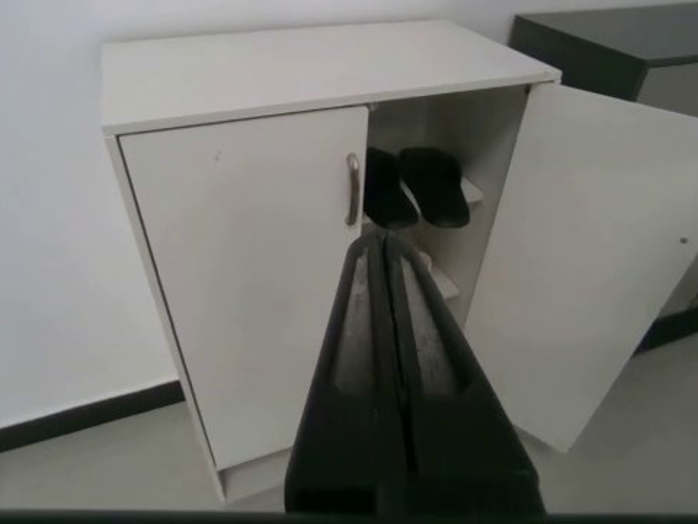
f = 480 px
The distance from the camera to pixel (543,171) is 61 centimetres.
Of pixel (650,438) and pixel (278,184), nearest the camera position is pixel (278,184).
The depth at pixel (596,67) is 67 centimetres.
The distance from the camera to pixel (684,210) exceeds that to pixel (349,106) by 9 centimetres.
